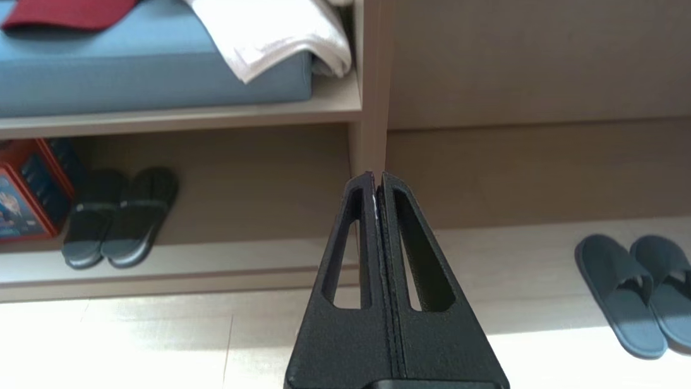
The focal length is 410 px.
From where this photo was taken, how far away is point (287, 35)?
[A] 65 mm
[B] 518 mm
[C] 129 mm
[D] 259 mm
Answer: B
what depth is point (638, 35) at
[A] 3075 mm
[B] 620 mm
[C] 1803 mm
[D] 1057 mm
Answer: D
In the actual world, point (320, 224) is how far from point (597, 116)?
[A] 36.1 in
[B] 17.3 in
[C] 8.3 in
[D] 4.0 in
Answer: A
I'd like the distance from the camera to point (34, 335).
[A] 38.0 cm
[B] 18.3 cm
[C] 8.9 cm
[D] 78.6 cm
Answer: D
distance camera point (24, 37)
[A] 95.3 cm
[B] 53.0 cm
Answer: B
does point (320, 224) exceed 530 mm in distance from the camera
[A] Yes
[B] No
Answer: A
